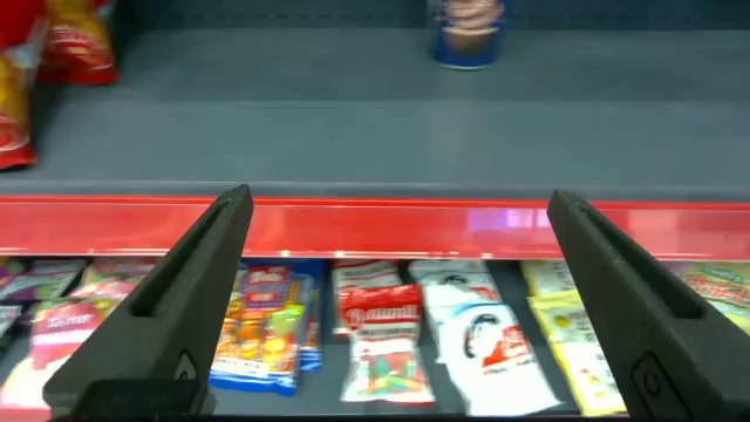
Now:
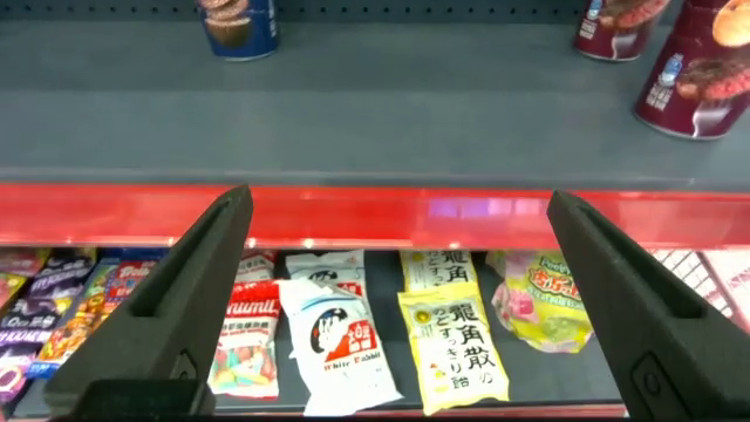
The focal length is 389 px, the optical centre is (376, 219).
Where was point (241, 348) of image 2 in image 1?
[392, 354]
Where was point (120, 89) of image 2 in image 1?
[372, 97]
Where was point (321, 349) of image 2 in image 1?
[472, 355]
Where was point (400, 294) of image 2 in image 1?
[530, 299]
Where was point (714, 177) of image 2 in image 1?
out of view
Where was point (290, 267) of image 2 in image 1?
[416, 272]
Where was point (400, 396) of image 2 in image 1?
[559, 402]
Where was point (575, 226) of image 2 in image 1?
on the gripper
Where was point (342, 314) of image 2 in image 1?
[494, 320]
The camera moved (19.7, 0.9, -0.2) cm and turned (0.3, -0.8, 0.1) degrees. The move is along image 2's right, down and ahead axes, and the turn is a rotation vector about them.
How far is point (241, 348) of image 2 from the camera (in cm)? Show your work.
Same point in image 1: (392, 354)
Lens distortion: small
Without the rotation = (392, 354) rotated by (-0.3, 0.8, -0.1) degrees = (398, 356)
Shift in x = 398 − 241 = 157 px
Pixels from centre = 398 − 376 = 22 px
Depth = (focal length × move right − pixels from centre × move ahead) / shift = (389 × 19.7 − 22 × (-0.2)) / 157 = (7663.3 − (-4.4)) / 157 = 7667.7 / 157 = 48.8 cm
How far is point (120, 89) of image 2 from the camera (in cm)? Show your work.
Same point in image 1: (372, 97)
Lens distortion: small
Without the rotation = (372, 97) rotated by (-0.3, 0.8, -0.1) degrees = (377, 99)
Shift in x = 377 − 120 = 257 px
Pixels from centre = 377 − 376 = 1 px
Depth = (focal length × move right − pixels from centre × move ahead) / shift = (389 × 19.7 − 1 × (-0.2)) / 257 = (7663.3 − (-0.2)) / 257 = 7663.5 / 257 = 29.8 cm
